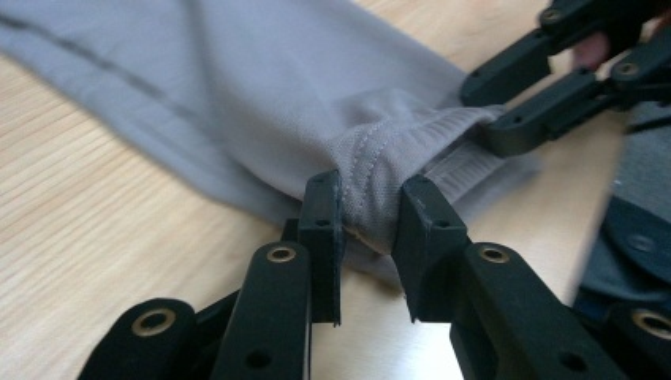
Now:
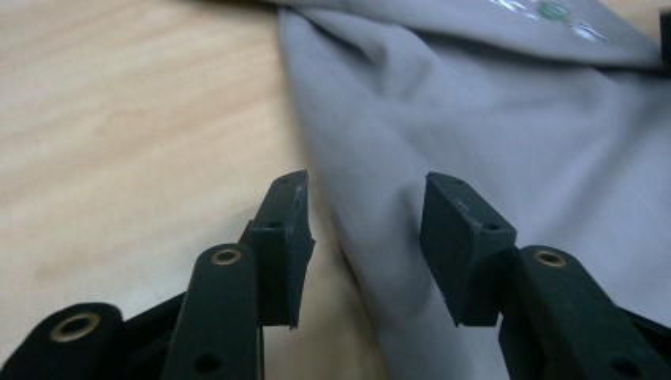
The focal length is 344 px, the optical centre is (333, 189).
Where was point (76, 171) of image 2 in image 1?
out of view
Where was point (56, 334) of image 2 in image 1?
on the gripper
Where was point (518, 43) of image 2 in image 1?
out of view
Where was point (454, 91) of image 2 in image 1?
out of view
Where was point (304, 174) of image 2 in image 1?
on the gripper
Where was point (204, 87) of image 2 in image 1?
out of view
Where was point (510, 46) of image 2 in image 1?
out of view
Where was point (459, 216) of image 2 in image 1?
on the gripper
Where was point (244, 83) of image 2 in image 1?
out of view
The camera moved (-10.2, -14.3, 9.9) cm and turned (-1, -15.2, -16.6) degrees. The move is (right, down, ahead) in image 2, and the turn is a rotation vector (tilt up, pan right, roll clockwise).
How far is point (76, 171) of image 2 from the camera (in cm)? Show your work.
Same point in image 1: out of view, so can't triangulate
Estimated depth: about 13.4 cm
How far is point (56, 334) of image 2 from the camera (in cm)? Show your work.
Same point in image 1: it moves with the camera, so can't triangulate
Estimated depth: about 5.4 cm
